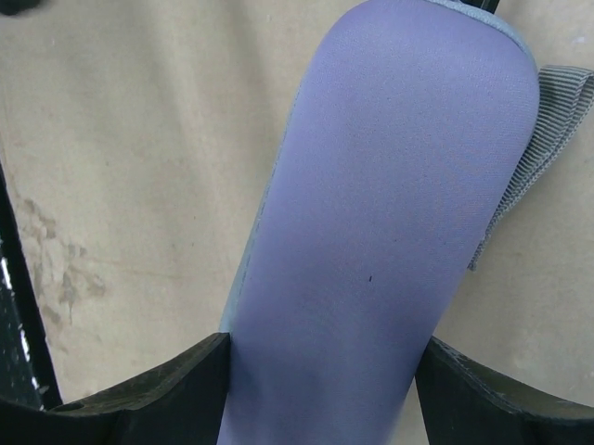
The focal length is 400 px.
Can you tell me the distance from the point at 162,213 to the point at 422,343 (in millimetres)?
144

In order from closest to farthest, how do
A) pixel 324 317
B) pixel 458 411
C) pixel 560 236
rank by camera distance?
1. pixel 458 411
2. pixel 324 317
3. pixel 560 236

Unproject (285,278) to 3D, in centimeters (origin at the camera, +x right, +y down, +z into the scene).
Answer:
(-0.3, 1.6, 11.8)

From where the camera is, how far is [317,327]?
118 millimetres

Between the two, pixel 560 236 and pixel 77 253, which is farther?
pixel 77 253

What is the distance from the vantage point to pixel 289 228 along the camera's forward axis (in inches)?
4.51

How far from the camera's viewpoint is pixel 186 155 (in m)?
0.198

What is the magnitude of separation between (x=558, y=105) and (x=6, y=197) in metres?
0.283

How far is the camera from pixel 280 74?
0.174m

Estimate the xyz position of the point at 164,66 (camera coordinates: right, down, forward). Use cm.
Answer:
(-6.2, -7.4, 19.6)

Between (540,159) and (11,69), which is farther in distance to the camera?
(11,69)

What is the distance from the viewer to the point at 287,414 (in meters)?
0.128

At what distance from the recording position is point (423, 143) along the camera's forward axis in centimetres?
10.1

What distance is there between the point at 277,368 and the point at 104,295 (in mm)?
146

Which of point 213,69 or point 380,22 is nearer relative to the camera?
point 380,22

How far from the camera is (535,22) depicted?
0.135 metres

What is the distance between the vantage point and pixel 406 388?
0.122 meters

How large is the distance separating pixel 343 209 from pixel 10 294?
242 millimetres

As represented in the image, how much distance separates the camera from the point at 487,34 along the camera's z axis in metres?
0.099

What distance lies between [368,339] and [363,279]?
0.019 metres

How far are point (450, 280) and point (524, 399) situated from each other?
3.9cm

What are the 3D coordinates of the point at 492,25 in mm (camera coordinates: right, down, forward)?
(51, -52, 102)

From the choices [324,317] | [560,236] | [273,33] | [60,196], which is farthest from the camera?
[60,196]
